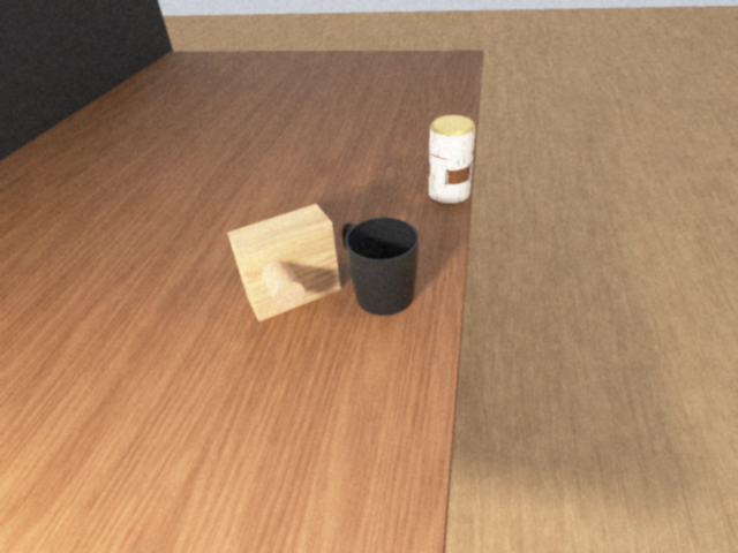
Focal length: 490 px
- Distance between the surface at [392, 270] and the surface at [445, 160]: 10.2 inches
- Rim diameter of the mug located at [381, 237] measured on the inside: 3.2 inches
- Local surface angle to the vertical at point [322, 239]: 0°
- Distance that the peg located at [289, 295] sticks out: 1.8 inches
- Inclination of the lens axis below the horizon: 41°
